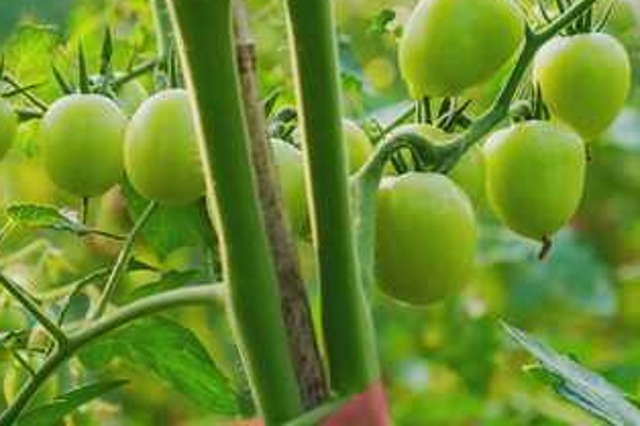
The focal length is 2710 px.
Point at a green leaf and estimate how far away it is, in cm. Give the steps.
Location: (168, 361)
Endpoints: (109, 335), (237, 396)
Span in the image = sqrt((237 - 109)^2 + (396 - 335)^2) = 142 px
Real span ≈ 5.6 cm
Depth = focal length * real span / span in the image = 2710 * 5.6 / 142 = 106.9 cm
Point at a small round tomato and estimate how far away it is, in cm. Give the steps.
Location: (422, 237)
Endpoints: (422, 174), (422, 304)
Span in the image = 304 - 174 = 130 px
Real span ≈ 4.4 cm
Depth = focal length * real span / span in the image = 2710 * 4.4 / 130 = 91.7 cm
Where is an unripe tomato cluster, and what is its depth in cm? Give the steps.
Location: (510, 153)
Endpoints: (416, 304), (535, 35)
Span in the image = sqrt((535 - 416)^2 + (304 - 35)^2) = 294 px
Real span ≈ 10.4 cm
Depth = focal length * real span / span in the image = 2710 * 10.4 / 294 = 95.9 cm
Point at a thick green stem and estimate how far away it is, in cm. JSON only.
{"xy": [323, 133], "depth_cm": 86.7}
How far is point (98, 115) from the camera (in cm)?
100.0
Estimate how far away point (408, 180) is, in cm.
92.0
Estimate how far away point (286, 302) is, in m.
0.867
